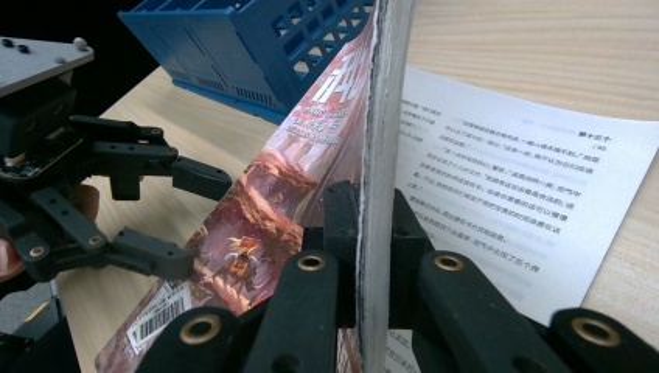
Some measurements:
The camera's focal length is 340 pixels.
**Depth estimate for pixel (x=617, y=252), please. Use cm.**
13.3 cm

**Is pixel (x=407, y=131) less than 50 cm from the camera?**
yes

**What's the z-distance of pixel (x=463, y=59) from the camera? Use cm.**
24.0 cm

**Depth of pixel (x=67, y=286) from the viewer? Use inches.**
10.0 in

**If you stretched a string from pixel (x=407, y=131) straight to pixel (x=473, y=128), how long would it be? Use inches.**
1.5 in

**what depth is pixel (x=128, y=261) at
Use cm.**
17.8 cm

